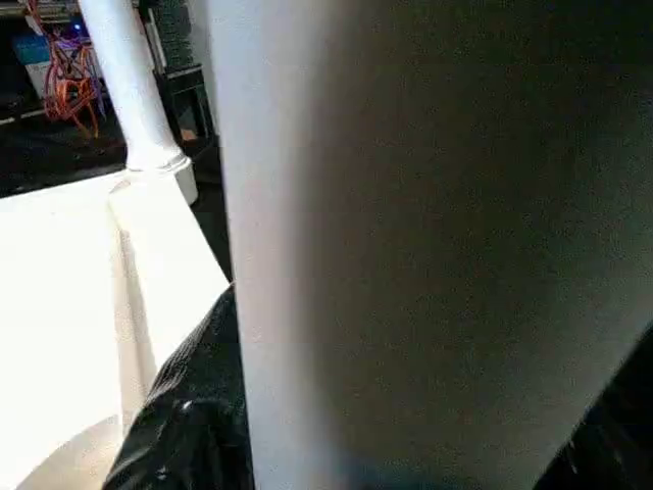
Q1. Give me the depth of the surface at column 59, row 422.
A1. Close to 17 centimetres.

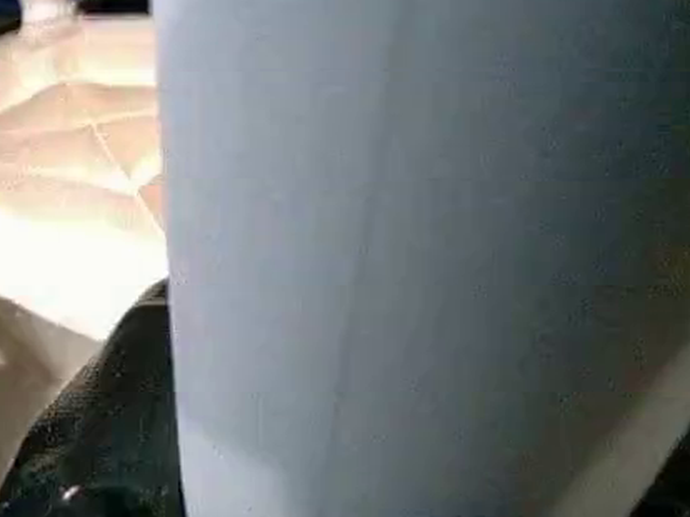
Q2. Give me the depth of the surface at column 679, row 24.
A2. Close to 4 centimetres.

